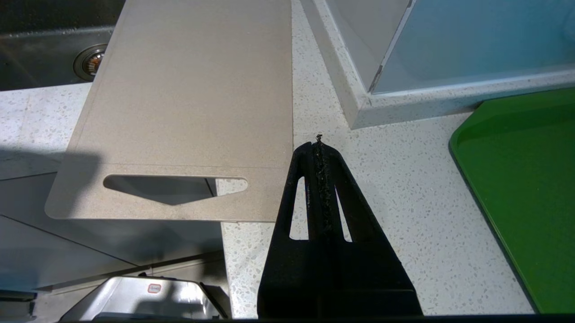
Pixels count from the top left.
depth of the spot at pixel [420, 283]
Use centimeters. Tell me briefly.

Roughly 27 cm.

